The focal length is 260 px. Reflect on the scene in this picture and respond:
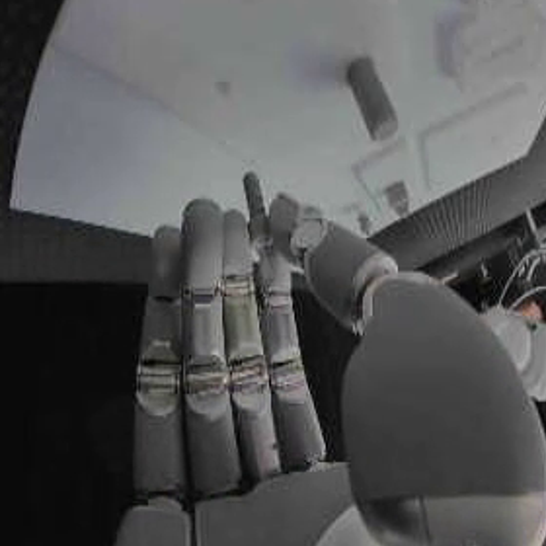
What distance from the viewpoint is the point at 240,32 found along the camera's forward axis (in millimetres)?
112

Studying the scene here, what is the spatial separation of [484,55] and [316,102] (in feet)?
0.418

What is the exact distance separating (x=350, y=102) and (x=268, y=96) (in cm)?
5.7

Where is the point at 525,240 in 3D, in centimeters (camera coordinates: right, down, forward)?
(117.3, -16.7, 85.8)

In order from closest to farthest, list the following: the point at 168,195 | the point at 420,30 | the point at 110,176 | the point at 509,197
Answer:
the point at 420,30
the point at 110,176
the point at 168,195
the point at 509,197

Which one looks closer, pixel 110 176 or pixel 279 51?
pixel 279 51

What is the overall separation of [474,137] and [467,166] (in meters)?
0.059

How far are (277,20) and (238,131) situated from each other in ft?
0.214

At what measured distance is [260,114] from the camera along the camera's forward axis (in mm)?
159

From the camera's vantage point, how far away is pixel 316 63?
13.5 cm

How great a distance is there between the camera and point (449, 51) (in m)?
0.127

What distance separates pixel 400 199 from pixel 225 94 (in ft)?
0.629

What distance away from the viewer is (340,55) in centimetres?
13.2

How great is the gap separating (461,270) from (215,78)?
1549 mm

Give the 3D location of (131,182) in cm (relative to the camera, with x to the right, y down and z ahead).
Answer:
(-10.0, -5.2, 17.2)

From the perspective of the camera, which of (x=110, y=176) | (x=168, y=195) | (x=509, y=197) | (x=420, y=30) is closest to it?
(x=420, y=30)

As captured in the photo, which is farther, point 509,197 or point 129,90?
point 509,197

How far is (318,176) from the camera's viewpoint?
0.229m

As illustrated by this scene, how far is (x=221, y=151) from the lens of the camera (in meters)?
0.177

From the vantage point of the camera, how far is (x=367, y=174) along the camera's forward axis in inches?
9.44

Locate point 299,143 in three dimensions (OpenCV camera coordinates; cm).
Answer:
(1.7, -7.8, 18.8)

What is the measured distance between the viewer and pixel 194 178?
0.190 meters

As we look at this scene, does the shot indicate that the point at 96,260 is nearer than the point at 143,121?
No
